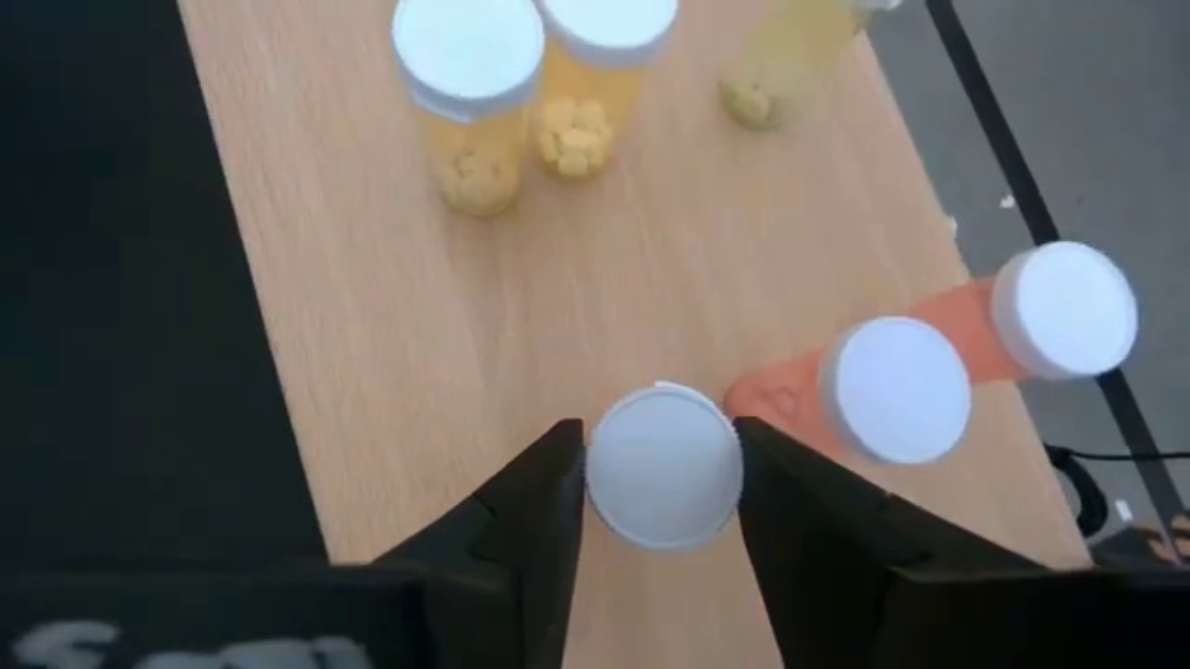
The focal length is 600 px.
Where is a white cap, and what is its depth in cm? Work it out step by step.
Location: (1064, 300)
Edge pixels: (999, 333), (1128, 290)
Size in pixels = √((1128 − 999)² + (333 − 290)²) = 136 px
Actual size ≈ 2.7 cm
Depth = focal length × actual size / size in pixels = 600 × 2.7 / 136 = 11.9 cm
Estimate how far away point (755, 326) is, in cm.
17.4
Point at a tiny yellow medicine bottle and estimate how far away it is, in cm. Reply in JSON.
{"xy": [469, 43], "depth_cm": 10.6}
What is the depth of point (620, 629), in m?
0.16
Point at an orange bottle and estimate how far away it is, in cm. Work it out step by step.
Location: (869, 396)
Edge pixels: (846, 333), (846, 448)
Size in pixels = 448 − 333 = 115 px
Actual size ≈ 2.1 cm
Depth = focal length × actual size / size in pixels = 600 × 2.1 / 115 = 11.0 cm
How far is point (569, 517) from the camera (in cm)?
8.3
